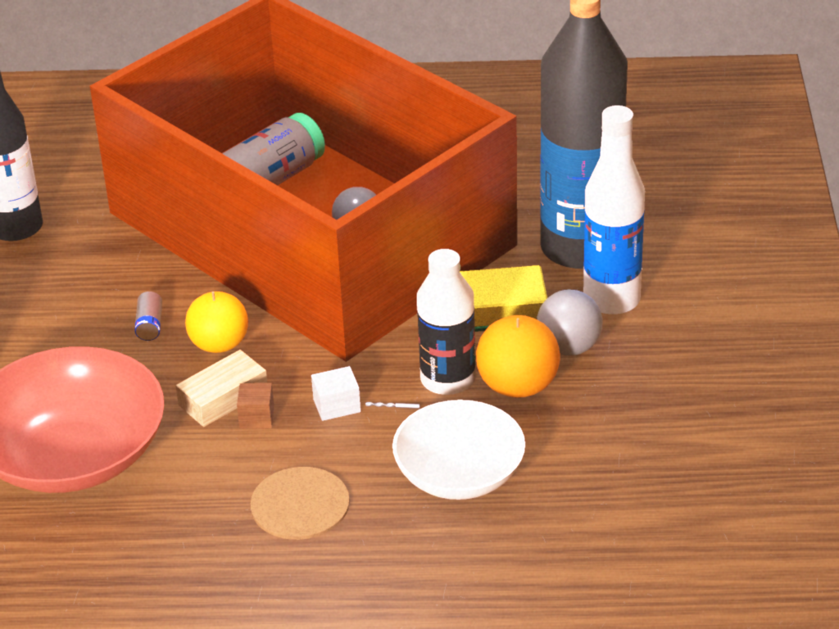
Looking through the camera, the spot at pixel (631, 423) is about 2.1 meters away.
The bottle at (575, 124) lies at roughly 2.2 meters from the camera.
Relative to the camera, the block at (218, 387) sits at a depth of 2.1 meters.
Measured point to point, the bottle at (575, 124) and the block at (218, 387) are 0.4 meters apart.
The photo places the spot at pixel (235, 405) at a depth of 2.1 meters.
